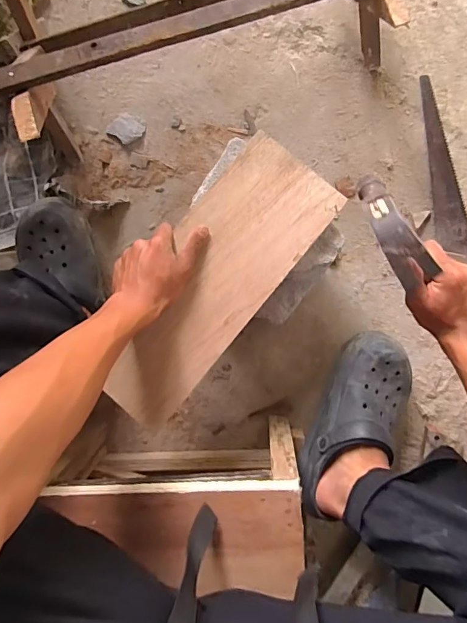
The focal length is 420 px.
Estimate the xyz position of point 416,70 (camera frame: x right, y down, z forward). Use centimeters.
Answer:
(30.2, -39.8, 62.7)

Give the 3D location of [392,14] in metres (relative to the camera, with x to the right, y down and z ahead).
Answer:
(0.191, -0.355, 0.443)

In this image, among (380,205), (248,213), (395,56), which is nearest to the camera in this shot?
(380,205)

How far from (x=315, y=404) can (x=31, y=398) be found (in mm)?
489

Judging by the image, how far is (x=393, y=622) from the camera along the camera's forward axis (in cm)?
42.7

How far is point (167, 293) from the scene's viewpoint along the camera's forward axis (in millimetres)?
513

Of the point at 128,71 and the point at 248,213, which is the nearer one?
the point at 248,213

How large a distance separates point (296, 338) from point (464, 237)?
310 millimetres

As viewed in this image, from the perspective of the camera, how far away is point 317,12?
2.050 feet

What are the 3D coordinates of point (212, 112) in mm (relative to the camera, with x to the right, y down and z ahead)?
(-36, -339, 659)

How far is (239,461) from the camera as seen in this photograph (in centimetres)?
71.4

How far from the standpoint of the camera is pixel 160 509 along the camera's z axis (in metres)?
0.51

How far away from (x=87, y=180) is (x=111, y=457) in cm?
45.3

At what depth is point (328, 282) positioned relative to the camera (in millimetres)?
686

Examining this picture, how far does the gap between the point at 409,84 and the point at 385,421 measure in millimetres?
527

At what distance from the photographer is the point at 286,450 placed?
23.59 inches

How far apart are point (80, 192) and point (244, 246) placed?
335 millimetres

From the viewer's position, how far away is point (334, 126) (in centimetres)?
64.7

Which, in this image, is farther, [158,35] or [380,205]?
[158,35]

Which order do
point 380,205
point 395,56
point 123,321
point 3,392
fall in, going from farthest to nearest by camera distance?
point 395,56
point 123,321
point 380,205
point 3,392

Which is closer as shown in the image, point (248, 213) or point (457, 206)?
point (248, 213)

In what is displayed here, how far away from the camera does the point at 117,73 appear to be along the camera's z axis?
658 mm

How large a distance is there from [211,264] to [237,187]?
0.346 ft
